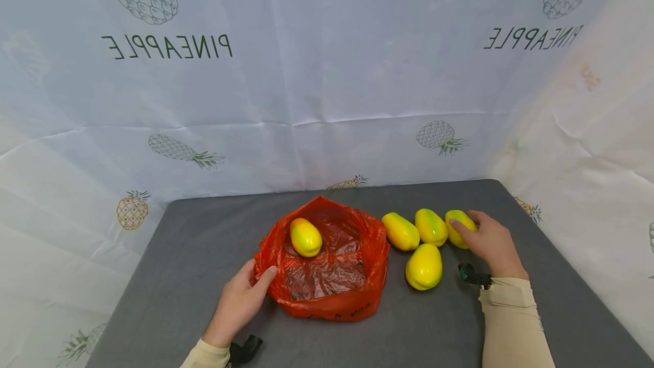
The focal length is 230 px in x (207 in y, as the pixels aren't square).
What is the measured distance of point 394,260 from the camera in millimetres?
544

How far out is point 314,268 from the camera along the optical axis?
53.3 centimetres

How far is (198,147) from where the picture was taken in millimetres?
535

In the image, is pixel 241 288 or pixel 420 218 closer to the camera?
pixel 241 288

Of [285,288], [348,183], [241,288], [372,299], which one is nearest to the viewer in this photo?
[241,288]

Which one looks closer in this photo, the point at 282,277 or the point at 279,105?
the point at 279,105

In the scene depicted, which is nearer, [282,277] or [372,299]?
[372,299]

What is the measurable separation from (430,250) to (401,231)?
0.233ft

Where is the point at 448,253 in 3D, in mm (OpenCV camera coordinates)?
(289, 185, 562)

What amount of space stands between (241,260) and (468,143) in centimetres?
65.9

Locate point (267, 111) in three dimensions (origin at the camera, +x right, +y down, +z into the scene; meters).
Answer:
(-0.121, -0.161, 0.470)

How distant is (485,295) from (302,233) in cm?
37.1

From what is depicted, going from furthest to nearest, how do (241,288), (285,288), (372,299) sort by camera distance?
1. (285,288)
2. (372,299)
3. (241,288)

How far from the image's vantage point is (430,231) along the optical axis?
0.540m

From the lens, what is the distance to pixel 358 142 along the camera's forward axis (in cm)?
57.7

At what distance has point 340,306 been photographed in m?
0.420

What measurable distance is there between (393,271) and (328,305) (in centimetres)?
18.0

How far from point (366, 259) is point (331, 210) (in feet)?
0.596

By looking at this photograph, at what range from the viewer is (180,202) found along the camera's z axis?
69.4cm

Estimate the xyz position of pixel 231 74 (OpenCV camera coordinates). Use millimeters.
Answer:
(-167, -212, 409)

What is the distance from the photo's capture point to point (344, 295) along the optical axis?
0.421m

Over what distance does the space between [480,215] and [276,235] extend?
452 mm

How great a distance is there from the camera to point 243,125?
50.1 centimetres
